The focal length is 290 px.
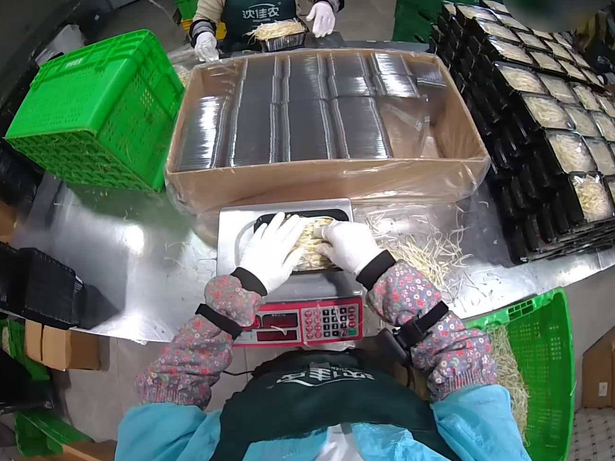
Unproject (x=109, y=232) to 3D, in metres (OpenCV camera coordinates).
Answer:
(-0.588, 0.012, 0.716)

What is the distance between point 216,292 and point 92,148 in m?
0.489

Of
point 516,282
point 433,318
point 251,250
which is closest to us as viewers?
point 433,318

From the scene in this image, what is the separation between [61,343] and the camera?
0.955 meters

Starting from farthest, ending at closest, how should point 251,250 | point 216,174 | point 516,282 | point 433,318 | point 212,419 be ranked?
point 516,282, point 216,174, point 251,250, point 433,318, point 212,419

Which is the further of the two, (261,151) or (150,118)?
(150,118)

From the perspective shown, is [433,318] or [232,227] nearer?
[433,318]

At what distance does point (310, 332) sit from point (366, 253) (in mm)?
238

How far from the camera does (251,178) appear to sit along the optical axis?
0.588m

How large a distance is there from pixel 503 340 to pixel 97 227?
4.544 ft

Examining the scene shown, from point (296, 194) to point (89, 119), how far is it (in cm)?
50.3

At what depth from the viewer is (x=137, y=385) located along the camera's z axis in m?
0.307

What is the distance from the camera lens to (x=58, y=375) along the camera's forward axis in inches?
43.52

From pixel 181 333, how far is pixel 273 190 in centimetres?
38.1

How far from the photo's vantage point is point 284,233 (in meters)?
0.523

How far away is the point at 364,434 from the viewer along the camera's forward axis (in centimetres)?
22.3

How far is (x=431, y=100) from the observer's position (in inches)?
30.35

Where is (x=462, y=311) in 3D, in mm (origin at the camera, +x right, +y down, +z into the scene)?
(389, 204, 627)

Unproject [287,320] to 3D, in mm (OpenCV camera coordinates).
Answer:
(-38, 186, 577)

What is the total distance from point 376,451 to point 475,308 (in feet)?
1.814

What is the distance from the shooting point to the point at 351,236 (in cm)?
45.8

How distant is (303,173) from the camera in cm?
59.3

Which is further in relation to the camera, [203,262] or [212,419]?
[203,262]
